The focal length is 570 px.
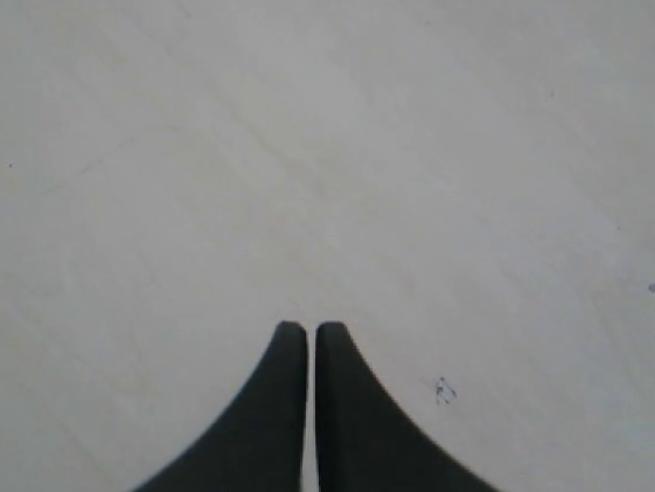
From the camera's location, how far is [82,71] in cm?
30.3

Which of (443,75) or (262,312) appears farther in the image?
(443,75)

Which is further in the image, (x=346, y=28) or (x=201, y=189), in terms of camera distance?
(x=346, y=28)

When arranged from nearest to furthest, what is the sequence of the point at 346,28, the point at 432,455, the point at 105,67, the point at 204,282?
the point at 432,455, the point at 204,282, the point at 105,67, the point at 346,28

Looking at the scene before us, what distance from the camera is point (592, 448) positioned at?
28.7cm

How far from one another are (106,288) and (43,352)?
0.127 ft

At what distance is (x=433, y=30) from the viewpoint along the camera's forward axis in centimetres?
33.4

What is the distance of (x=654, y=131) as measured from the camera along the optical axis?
335mm

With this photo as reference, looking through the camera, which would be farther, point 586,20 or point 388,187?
point 586,20

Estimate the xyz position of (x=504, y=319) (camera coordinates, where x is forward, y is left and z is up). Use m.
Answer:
(0.298, -0.090, -0.037)

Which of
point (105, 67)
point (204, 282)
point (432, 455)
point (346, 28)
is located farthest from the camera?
point (346, 28)

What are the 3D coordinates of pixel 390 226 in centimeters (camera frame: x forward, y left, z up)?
(30.2, -3.3, 1.0)

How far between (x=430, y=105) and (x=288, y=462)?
279mm

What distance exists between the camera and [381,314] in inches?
11.45

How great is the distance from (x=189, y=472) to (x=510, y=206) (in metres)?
0.275

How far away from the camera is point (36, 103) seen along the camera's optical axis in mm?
296

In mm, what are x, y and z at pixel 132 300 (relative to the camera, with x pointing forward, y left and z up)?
(278, 94, -26)

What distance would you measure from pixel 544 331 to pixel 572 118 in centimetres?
12.4

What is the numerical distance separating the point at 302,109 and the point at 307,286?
0.098 metres

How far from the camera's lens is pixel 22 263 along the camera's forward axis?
0.907 ft

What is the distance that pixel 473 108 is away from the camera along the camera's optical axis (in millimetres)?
325

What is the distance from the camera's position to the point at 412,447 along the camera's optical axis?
0.249ft

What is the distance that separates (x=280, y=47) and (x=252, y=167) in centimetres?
7.5
